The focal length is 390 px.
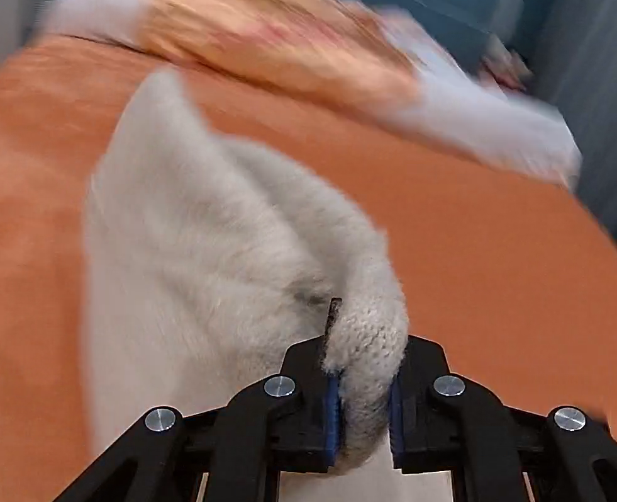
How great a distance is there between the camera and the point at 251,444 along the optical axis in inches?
2.64

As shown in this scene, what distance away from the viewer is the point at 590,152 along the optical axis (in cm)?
136.4

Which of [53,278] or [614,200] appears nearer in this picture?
[53,278]

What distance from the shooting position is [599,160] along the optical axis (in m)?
1.31

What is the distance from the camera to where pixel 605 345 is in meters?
0.53

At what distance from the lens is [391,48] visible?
919 mm

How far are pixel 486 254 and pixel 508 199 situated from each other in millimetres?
308

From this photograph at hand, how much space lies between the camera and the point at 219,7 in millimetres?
795

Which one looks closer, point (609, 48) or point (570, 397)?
point (570, 397)

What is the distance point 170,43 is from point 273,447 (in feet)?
3.23

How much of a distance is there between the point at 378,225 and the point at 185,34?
0.67m

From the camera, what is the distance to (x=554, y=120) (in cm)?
104.9

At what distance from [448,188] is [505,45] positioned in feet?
4.86

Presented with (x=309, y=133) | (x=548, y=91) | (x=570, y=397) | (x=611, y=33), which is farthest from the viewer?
(x=548, y=91)

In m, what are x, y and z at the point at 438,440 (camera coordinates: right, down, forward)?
(0.025, 0.039, 0.069)

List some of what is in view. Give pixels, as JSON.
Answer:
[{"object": "sweater", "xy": [190, 244]}]

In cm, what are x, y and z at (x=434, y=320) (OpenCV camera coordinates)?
(15.9, 9.2, 47.7)

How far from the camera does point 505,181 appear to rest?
946 millimetres
